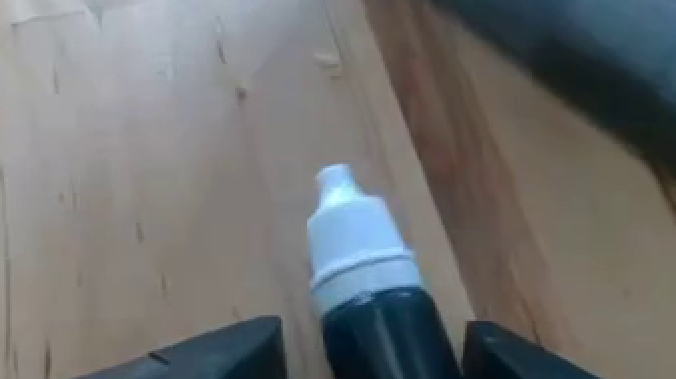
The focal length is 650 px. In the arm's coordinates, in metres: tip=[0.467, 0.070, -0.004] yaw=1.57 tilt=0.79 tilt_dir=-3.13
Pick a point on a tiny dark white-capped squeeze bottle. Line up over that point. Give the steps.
Tiny dark white-capped squeeze bottle: at (390, 349)
Going straight down, the gripper lands at: (380, 341)
Gap right in the image ≈ 0.000 m
Gap up in the image ≈ -0.004 m
Image right, in the arm's axes = (cos(yaw), sin(yaw)) = (cos(1.57), sin(1.57)) = (0.001, 1.000)
Image up, in the arm's axes = (-sin(yaw), cos(yaw)) = (-1.000, 0.001)
Move = gap right * image right + gap up * image up = 0.000 * (0.001, 1.000) + (-0.004) * (-1.000, 0.001) = (0.004, 0.000) m
New position = tip + move = (0.467, 0.070) + (0.004, 0.000) = (0.471, 0.070) m
Length of the move = sqrt(0.004^2 + 0.000^2) = 0.004 m
Lined up before moving (within 0.02 m)? 0.004 < 0.02, so yes
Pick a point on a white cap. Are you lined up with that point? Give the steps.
White cap: at (362, 259)
Going straight down, the gripper lands at: (380, 341)
Gap right in the image ≈ -0.004 m
Gap up in the image ≈ 0.010 m
Image right, in the arm's axes = (cos(yaw), sin(yaw)) = (cos(1.57), sin(1.57)) = (0.001, 1.000)
Image up, in the arm's axes = (-sin(yaw), cos(yaw)) = (-1.000, 0.001)
Move = gap right * image right + gap up * image up = -0.004 * (0.001, 1.000) + 0.010 * (-1.000, 0.001) = (-0.010, -0.004) m
New position = tip + move = (0.467, 0.070) + (-0.010, -0.004) = (0.457, 0.066) m
Length of the move = sqrt((-0.010)^2 + (-0.004)^2) = 0.011 m
Lined up (within 0.02 m)? 0.011 < 0.02, so yes
